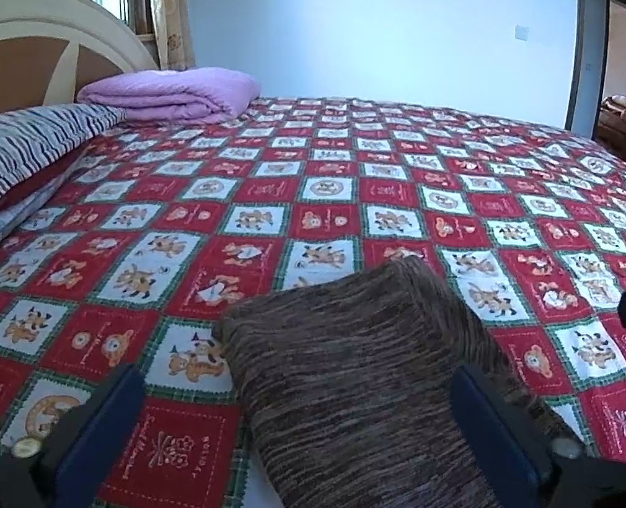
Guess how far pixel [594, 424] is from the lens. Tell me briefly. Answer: Estimated at 9.1 in.
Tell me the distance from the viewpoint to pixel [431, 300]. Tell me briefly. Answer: Maybe 11.8 in.
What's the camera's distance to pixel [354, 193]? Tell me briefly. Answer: That's 23.1 in.
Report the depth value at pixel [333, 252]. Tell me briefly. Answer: 17.7 in or so.
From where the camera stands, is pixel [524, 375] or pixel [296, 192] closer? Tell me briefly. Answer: Pixel [524, 375], it seems.
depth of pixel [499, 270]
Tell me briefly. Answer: That's 16.9 in.
